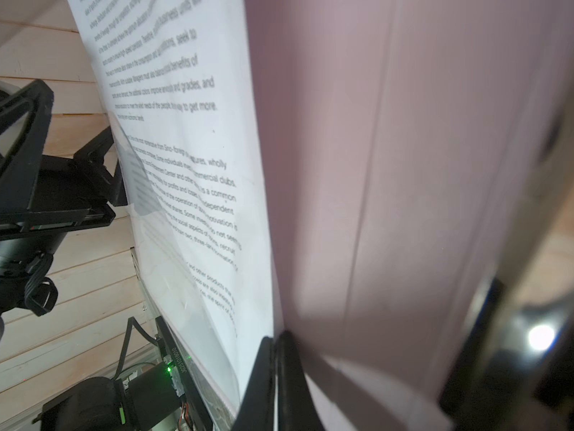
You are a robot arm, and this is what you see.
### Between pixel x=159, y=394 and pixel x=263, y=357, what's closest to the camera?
Pixel x=263, y=357

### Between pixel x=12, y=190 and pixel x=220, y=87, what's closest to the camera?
Pixel x=220, y=87

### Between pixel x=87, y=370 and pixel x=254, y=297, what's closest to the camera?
Pixel x=254, y=297

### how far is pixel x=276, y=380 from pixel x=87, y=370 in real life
751 millimetres

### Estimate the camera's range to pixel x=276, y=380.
76 millimetres

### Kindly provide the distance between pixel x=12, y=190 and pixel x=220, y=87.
174 millimetres

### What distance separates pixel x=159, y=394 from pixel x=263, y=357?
312 millimetres

